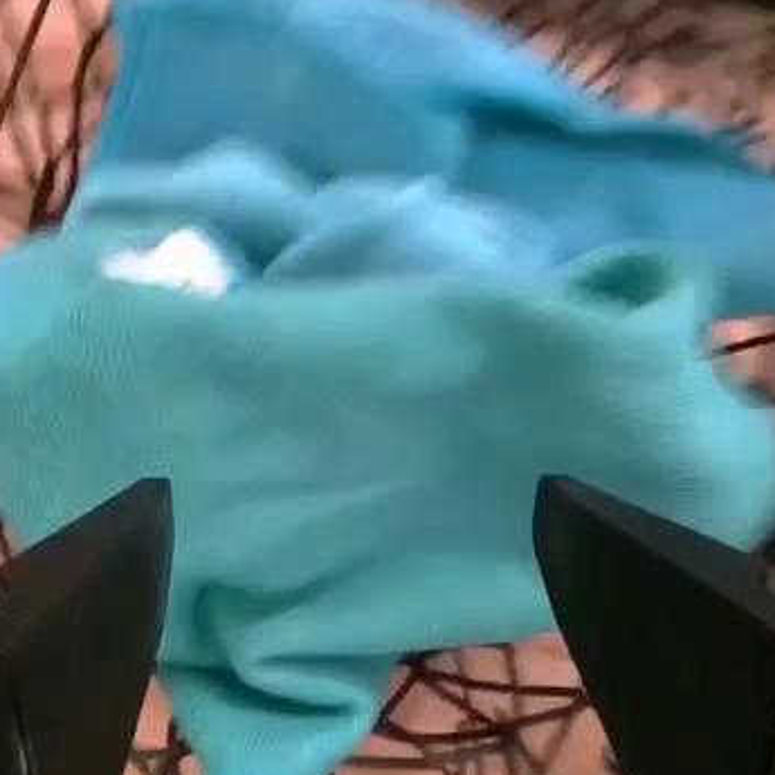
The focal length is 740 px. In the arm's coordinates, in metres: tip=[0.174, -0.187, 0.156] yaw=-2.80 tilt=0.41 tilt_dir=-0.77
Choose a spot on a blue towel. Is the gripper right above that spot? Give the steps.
Blue towel: at (326, 360)
Spot straight below the gripper: (386, 468)
Gap right in the picture ~ -0.012 m
Gap up in the picture ~ 0.025 m
Picture right, in the arm's axes = (cos(yaw), sin(yaw)) = (cos(-2.80), sin(-2.80)) = (-0.942, -0.335)
Picture up, in the arm's axes = (-sin(yaw), cos(yaw)) = (0.335, -0.942)
Move = gap right * picture right + gap up * picture up = -0.012 * (-0.942, -0.335) + 0.025 * (0.335, -0.942) = (0.020, -0.020) m
New position = tip + move = (0.174, -0.187) + (0.020, -0.020) = (0.194, -0.207) m
Distance to move = sqrt(0.020**2 + (-0.020)**2) = 0.028 m
Lined up (within 0.02 m)? 0.028 >= 0.02, so no
